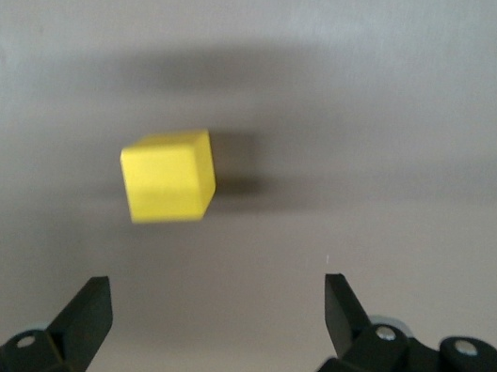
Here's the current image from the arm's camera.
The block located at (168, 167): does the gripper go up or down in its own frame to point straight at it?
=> up
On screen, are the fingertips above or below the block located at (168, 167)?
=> below
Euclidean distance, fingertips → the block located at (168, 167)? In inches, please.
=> 3.7
